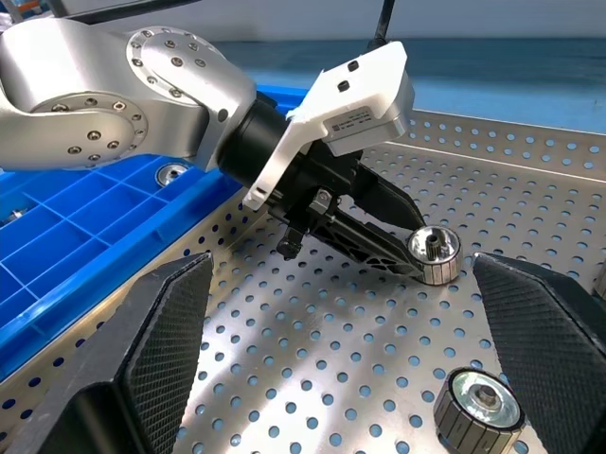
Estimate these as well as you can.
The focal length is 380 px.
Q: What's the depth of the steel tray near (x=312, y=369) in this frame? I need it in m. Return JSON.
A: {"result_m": 0.221}
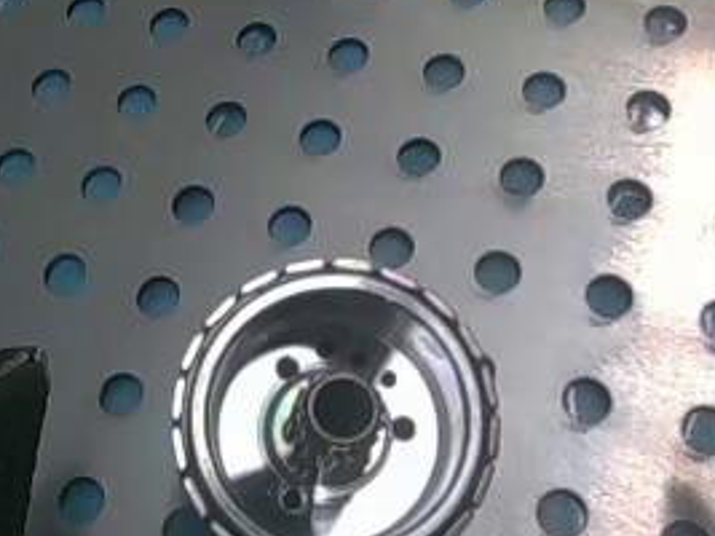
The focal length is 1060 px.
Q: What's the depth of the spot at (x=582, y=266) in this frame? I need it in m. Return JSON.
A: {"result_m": 0.142}
